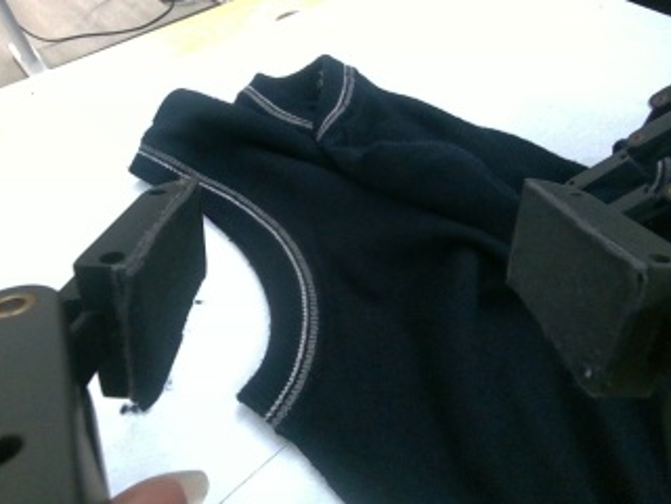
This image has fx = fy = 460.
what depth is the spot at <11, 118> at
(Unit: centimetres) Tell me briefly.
Around 36.0 cm.
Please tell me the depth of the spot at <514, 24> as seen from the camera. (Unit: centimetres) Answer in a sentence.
I'd estimate 42.7 cm.
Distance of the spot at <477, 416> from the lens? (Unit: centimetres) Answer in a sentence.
It's roughly 20.1 cm from the lens.
